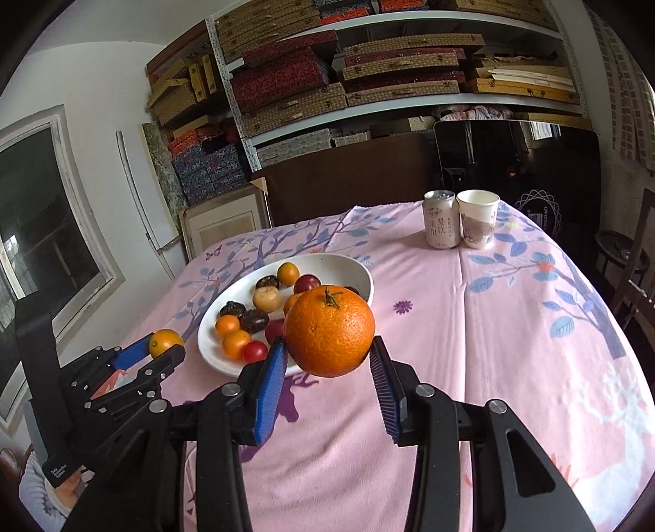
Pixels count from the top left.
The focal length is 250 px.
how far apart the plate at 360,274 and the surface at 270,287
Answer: Just about 13.3 centimetres.
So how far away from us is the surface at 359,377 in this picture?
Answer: The depth is 24.7 centimetres.
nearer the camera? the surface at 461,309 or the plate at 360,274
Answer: The surface at 461,309, I think.
